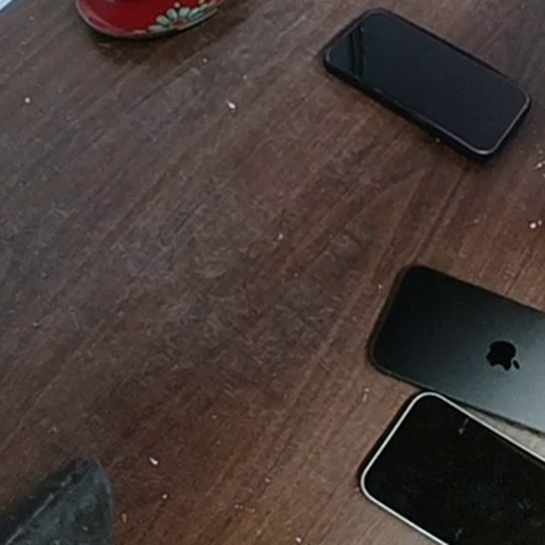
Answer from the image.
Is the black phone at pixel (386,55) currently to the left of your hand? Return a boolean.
False

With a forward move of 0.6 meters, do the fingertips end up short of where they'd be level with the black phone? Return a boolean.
False

